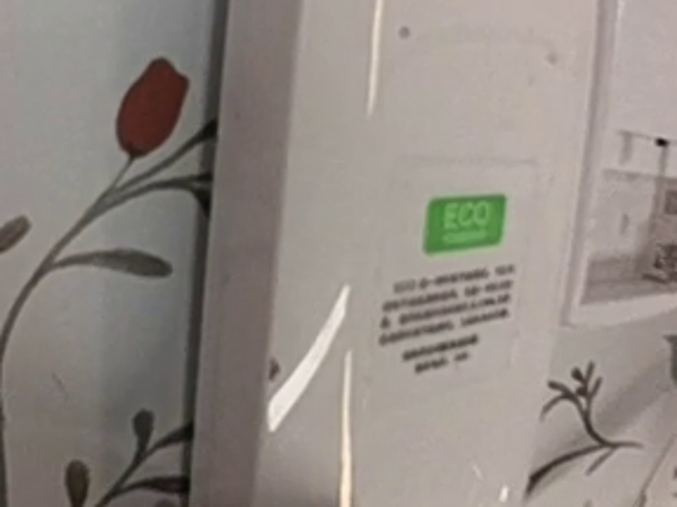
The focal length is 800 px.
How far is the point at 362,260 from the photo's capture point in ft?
0.294

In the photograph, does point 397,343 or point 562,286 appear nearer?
point 397,343

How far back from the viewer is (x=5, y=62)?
0.247 feet

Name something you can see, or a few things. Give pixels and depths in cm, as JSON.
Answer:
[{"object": "green sticker", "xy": [461, 220], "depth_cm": 9.8}]

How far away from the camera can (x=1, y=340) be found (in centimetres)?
8.2

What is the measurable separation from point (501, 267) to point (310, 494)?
0.038 m

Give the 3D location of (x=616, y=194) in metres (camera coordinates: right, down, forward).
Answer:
(0.045, -0.009, 0.125)

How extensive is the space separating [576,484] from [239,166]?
124 mm

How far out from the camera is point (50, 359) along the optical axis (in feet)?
0.282

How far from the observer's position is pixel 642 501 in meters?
0.201

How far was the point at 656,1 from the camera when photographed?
12.0cm

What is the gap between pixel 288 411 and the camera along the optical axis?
0.089 m

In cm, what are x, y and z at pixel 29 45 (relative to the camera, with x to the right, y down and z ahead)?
(-3.2, -2.1, 7.6)

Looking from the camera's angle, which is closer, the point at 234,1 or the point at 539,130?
the point at 234,1

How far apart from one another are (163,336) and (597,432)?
115 mm

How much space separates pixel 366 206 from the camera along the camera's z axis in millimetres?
88

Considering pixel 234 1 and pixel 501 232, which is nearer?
pixel 234 1

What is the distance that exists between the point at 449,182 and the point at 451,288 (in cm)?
1.4
